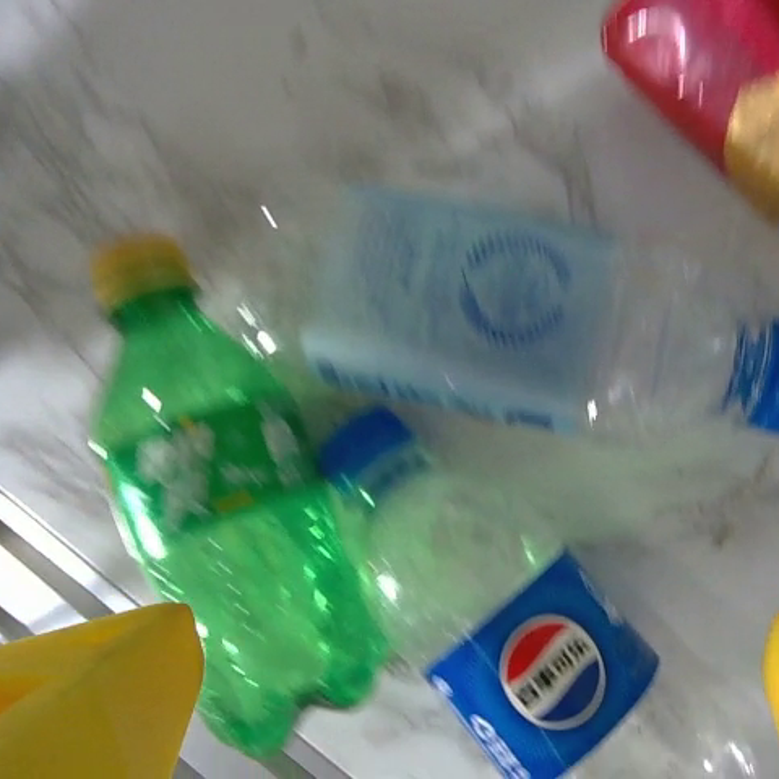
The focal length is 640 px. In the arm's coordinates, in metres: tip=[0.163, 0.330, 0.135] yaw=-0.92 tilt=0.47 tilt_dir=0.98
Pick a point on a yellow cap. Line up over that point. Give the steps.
Yellow cap: at (138, 266)
Going straight down, the gripper lands at: (545, 505)
Offset right in the picture ≈ -0.126 m
Offset up in the picture ≈ 0.079 m
Picture right, in the arm's axes = (cos(yaw), sin(yaw)) = (cos(-0.92), sin(-0.92)) = (0.606, -0.796)
Picture up, in the arm's axes = (-sin(yaw), cos(yaw)) = (0.796, 0.606)
Move = offset right × picture right + offset up × picture up = -0.126 × (0.606, -0.796) + 0.079 × (0.796, 0.606) = (-0.013, 0.148) m
Target = tip + move = (0.163, 0.330) + (-0.013, 0.148) = (0.150, 0.478) m
Distance to move = √((-0.013)² + 0.148²) = 0.149 m
Lined up to begin with (within 0.02 m)? 0.149 ≥ 0.02, so no
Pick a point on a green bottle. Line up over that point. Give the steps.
Green bottle: at (224, 515)
Going straight down, the gripper lands at: (545, 505)
Offset right in the picture ≈ -0.085 m
Offset up in the picture ≈ 0.004 m
Picture right, in the arm's axes = (cos(yaw), sin(yaw)) = (cos(-0.92), sin(-0.92)) = (0.606, -0.796)
Picture up, in the arm's axes = (-sin(yaw), cos(yaw)) = (0.796, 0.606)
Move = offset right × picture right + offset up × picture up = -0.085 × (0.606, -0.796) + 0.004 × (0.796, 0.606) = (-0.048, 0.070) m
Target = tip + move = (0.163, 0.330) + (-0.048, 0.070) = (0.115, 0.400) m
Distance to move = √((-0.048)² + 0.070²) = 0.085 m
Lined up to begin with (within 0.02 m)? 0.085 ≥ 0.02, so no
